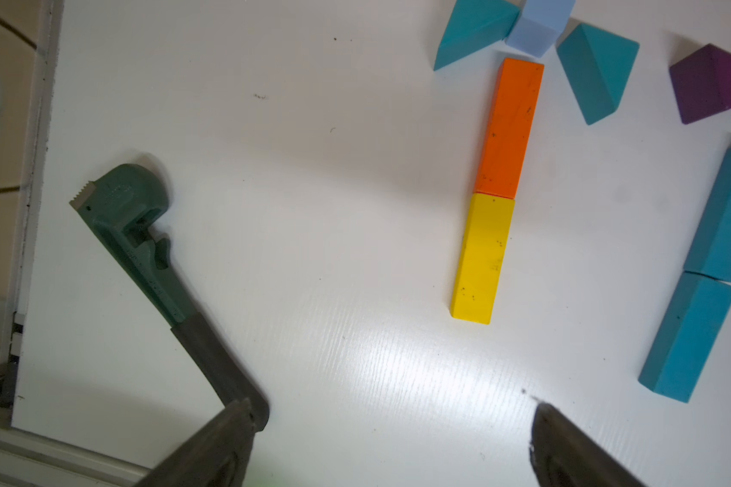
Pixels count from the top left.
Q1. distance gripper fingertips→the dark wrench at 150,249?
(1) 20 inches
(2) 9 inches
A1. 2

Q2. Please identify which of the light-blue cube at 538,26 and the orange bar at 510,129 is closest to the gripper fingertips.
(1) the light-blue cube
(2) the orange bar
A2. 2

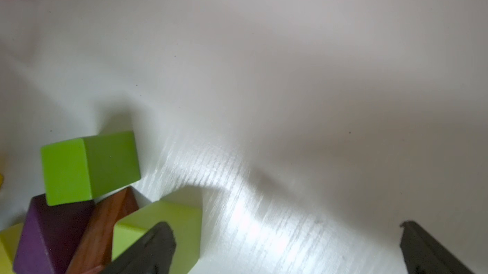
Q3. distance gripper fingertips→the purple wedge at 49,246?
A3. 5 inches.

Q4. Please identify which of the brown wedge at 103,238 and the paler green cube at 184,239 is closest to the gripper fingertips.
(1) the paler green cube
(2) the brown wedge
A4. 1

